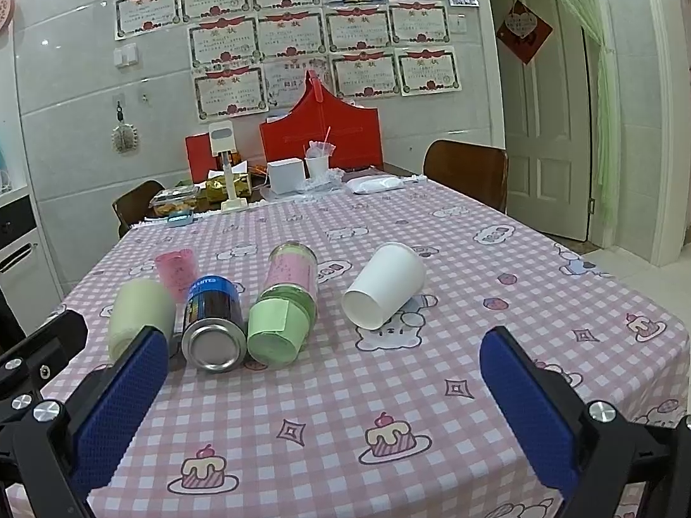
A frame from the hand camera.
### In a mirrored copy of this image, which would be further right, the pink cup at (178,269) or the white paper cup at (393,275)?
the pink cup

### A mislabeled point sits on the white paper cup at (393,275) although it was supposed to mark the pink cup at (178,269). Is the mistake an offset to the right or left?
right

### Looking at this photo directly, which side of the picture is the dark blue can at (214,343) on, right or left?
left

